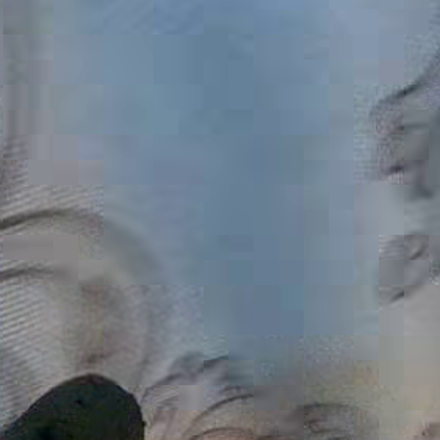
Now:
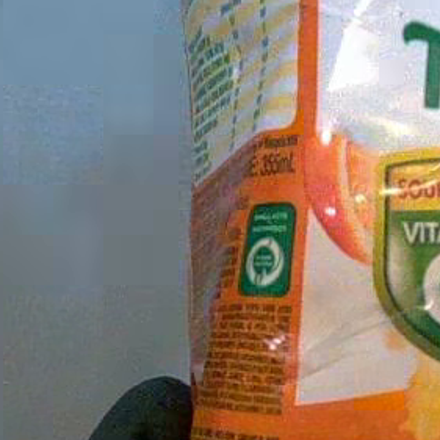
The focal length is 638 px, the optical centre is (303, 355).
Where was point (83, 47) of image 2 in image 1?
out of view
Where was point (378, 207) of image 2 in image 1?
out of view
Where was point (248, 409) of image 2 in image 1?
out of view
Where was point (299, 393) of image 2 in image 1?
out of view
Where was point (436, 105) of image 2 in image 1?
out of view
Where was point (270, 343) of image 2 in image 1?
out of view
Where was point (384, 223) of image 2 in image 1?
out of view
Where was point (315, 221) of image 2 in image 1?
out of view
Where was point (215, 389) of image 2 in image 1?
out of view
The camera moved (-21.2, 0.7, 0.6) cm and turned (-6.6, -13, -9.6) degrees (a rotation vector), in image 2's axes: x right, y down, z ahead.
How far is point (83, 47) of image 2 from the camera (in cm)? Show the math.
In image 1: out of view, so can't triangulate
Estimated depth: about 29.1 cm
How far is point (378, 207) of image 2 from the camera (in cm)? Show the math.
In image 1: out of view, so can't triangulate
Estimated depth: about 6.6 cm
